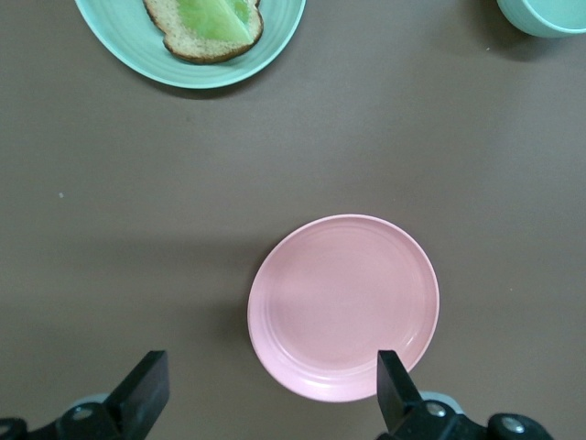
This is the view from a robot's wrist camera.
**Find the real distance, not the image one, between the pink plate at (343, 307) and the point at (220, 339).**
around 5.3 inches

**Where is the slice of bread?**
The slice of bread is on the mint-green plate.

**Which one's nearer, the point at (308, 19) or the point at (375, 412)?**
the point at (308, 19)

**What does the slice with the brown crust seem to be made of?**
Bread, or something made to look like it

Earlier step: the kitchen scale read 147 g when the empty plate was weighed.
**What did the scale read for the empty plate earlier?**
147 g

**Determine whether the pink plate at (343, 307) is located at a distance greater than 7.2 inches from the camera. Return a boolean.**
true

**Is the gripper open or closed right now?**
It's open

